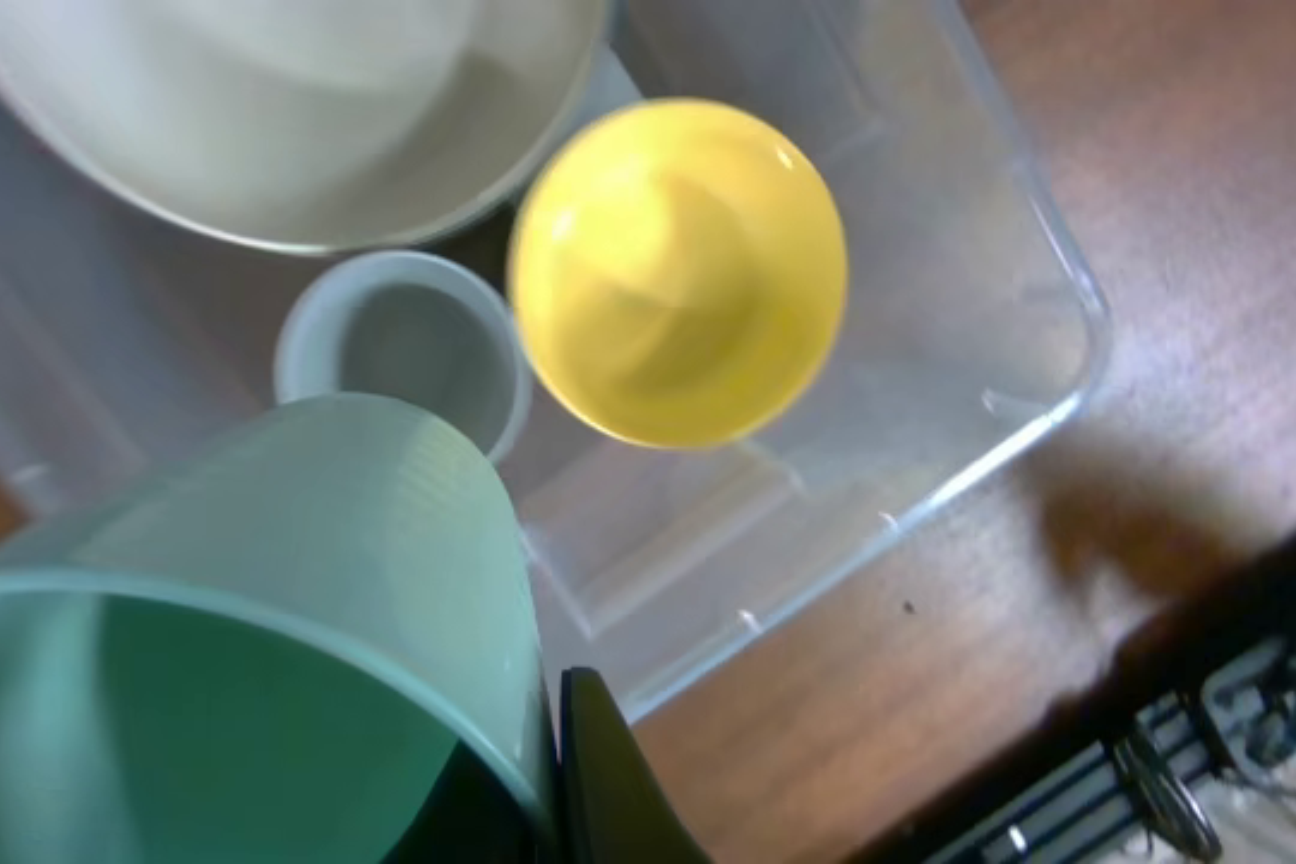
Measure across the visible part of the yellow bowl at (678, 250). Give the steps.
Real size ≈ 12.0 cm
Edges: (559, 155), (799, 394)
Size in the image = √((799 − 559)² + (394 − 155)²) = 339 px
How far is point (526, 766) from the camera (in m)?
0.068
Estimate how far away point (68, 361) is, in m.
0.321
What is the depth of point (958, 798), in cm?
40.6
